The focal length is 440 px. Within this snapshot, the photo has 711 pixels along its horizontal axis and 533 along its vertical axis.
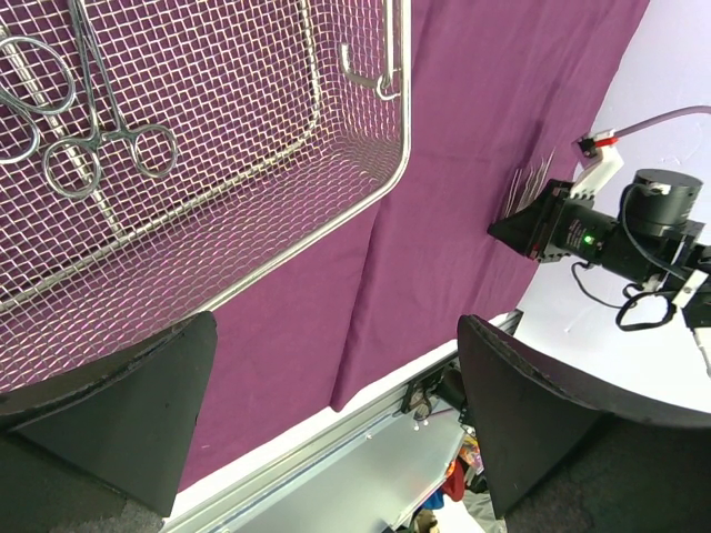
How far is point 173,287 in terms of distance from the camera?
23.5 centimetres

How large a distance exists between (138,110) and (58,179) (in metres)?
0.050

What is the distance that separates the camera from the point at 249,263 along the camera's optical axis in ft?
0.800

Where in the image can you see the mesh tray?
[400,133]

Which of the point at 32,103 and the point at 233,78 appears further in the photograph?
the point at 233,78

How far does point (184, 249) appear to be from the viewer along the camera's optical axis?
10.08 inches

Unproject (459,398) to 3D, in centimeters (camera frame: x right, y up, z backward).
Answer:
(17.6, -21.0, -72.2)

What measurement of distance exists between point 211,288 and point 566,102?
0.590m

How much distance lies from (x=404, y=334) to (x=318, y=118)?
34.4 cm

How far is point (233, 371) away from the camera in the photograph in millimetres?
360

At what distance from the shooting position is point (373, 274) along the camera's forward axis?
1.450 feet

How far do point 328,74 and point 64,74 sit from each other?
155 mm

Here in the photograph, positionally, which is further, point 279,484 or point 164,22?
point 279,484

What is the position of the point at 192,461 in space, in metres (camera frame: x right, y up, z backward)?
(-0.138, -0.164, -0.374)

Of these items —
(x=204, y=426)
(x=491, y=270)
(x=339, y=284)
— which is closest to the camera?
(x=204, y=426)

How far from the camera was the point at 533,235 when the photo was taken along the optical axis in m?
0.534

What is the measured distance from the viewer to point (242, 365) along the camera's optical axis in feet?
1.198

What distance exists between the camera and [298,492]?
1.844 feet
